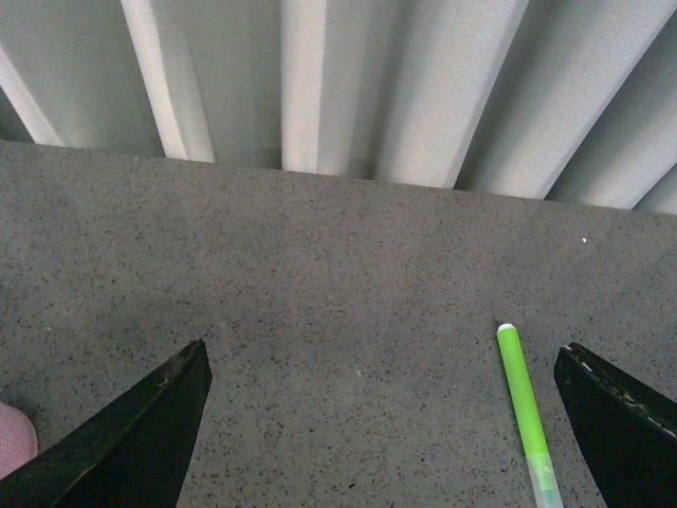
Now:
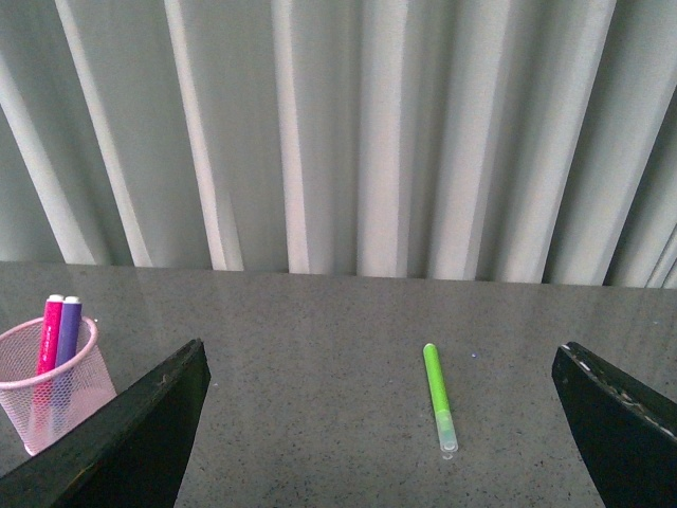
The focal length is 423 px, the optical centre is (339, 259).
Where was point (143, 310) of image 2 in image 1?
[59, 234]
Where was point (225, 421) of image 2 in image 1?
[215, 467]
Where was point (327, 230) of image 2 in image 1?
[349, 110]
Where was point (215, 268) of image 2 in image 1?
[169, 155]
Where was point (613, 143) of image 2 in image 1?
out of view
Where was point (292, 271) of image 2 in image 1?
[289, 168]
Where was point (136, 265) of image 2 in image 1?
[38, 142]
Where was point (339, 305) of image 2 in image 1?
[364, 236]
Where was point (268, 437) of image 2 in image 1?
[285, 498]
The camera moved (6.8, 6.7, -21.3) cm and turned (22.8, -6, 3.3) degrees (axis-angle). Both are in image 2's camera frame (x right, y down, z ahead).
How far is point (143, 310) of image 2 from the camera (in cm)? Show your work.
Same point in image 1: (59, 234)
Lens distortion: small
Corrected for the turn = (59, 234) rotated by (-22.8, 6, -3.3) degrees = (108, 420)
Shift in y = 420 - 310 = 110 px
Pixels from centre = 420 - 259 = 161 px
Depth = (focal length * move down - pixels from centre * move ahead) / shift = (423 * 6.7 - 161 * (-21.3)) / 110 = (2834.1 - (-3429.3)) / 110 = 6263.4 / 110 = 56.9 cm
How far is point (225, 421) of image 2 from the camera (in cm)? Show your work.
Same point in image 1: (215, 467)
Lens distortion: small
Corrected for the turn = (215, 467) rotated by (-22.8, 6, -3.3) degrees = (249, 742)
Shift in y = 742 - 421 = 321 px
Pixels from centre = 742 - 259 = 483 px
Depth = (focal length * move down - pixels from centre * move ahead) / shift = (423 * 6.7 - 483 * (-21.3)) / 321 = (2834.1 - (-10287.9)) / 321 = 13122 / 321 = 40.9 cm
